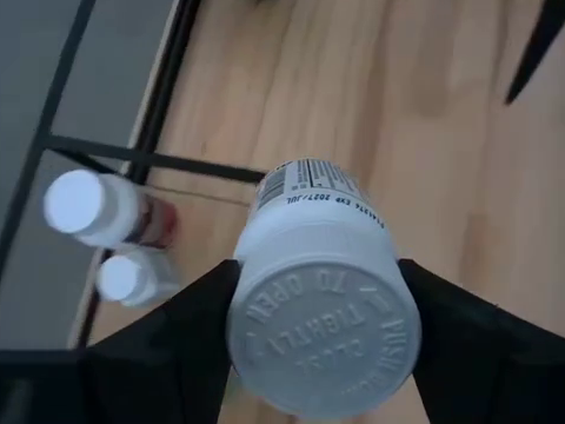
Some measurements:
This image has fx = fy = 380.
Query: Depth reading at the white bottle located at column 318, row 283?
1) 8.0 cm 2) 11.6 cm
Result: 1
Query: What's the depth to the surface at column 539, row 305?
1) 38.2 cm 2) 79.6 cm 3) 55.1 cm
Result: 1
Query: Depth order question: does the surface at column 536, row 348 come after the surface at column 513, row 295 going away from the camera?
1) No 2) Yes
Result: 1
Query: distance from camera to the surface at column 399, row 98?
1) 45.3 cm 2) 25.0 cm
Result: 1
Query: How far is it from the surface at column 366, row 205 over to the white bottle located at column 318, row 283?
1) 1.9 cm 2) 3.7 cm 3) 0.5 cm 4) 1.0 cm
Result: 2
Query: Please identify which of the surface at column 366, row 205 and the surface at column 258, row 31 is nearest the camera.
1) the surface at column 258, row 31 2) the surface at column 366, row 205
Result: 2
